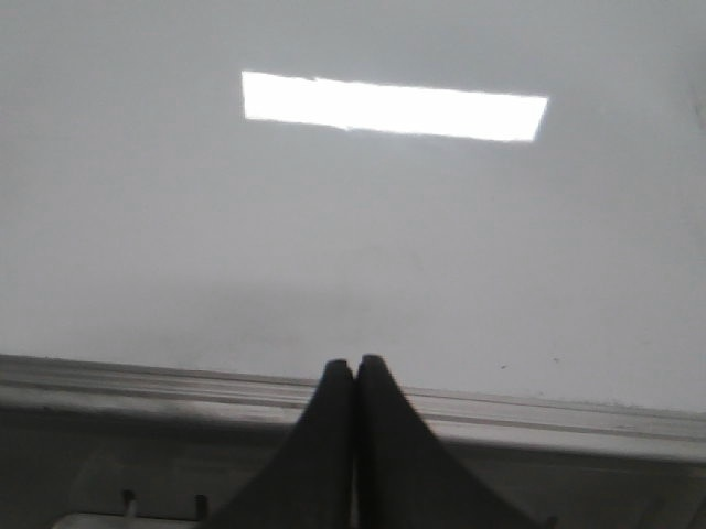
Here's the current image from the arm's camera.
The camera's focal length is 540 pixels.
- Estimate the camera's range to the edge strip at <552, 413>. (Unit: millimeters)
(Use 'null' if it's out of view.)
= 210
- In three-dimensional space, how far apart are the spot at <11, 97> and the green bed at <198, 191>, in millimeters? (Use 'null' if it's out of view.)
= null
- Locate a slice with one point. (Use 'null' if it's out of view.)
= null
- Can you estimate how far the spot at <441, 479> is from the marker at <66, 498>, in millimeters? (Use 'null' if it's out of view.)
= null
